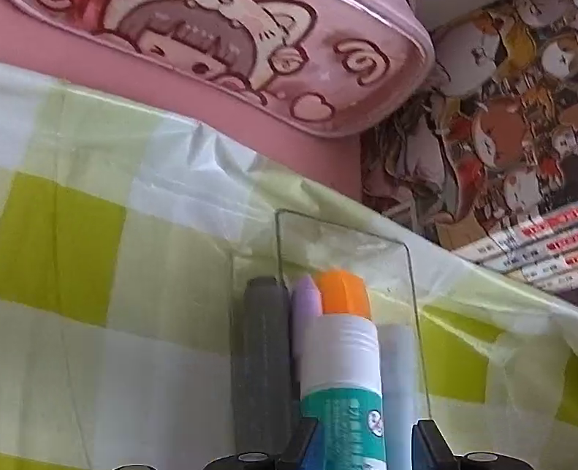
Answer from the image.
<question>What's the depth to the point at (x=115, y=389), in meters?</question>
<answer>About 0.197 m</answer>
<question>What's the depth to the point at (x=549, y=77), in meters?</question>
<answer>About 0.252 m</answer>
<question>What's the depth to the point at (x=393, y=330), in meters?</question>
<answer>About 0.233 m</answer>
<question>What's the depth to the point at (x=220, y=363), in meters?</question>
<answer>About 0.226 m</answer>
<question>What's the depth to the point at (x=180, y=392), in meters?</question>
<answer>About 0.211 m</answer>
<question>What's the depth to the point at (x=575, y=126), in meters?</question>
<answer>About 0.229 m</answer>
